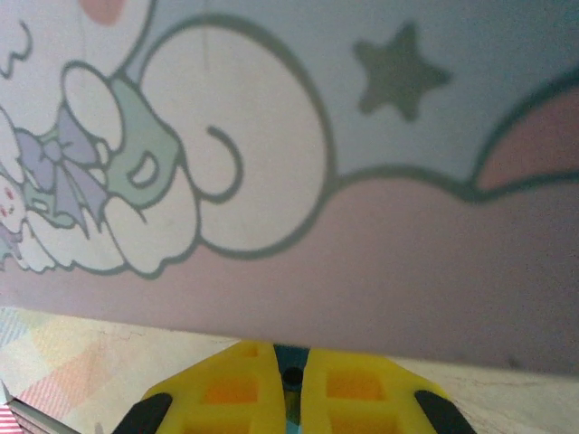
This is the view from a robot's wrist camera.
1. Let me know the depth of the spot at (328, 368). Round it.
7 cm
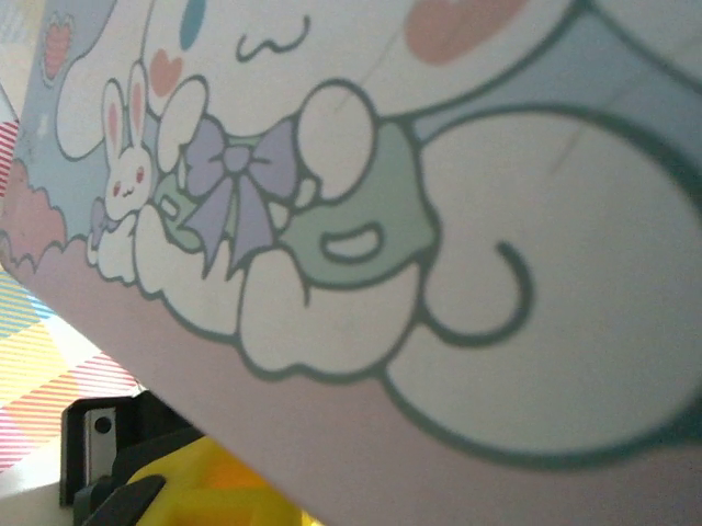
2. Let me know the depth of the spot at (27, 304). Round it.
60 cm
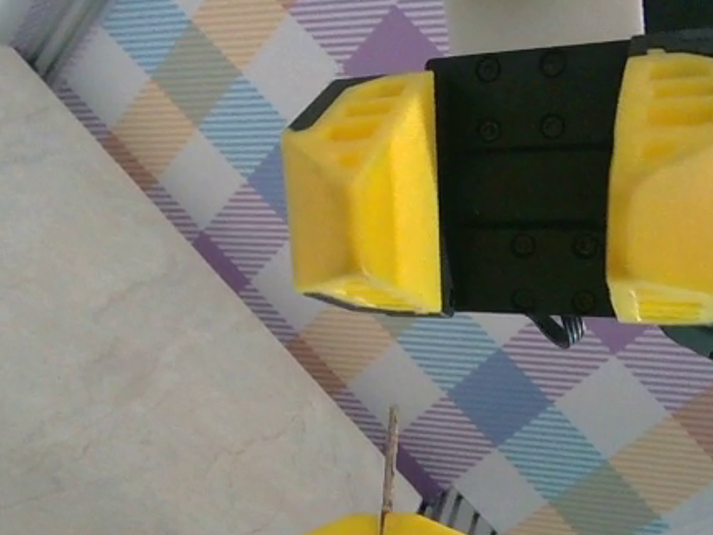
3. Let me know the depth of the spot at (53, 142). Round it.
70 cm
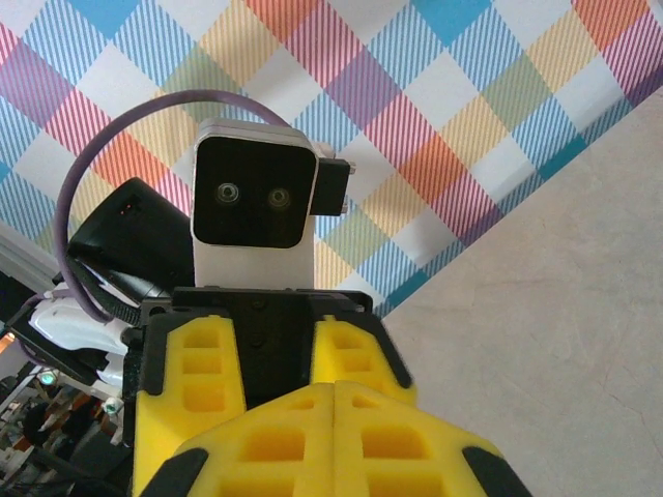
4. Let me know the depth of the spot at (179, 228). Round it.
23 cm
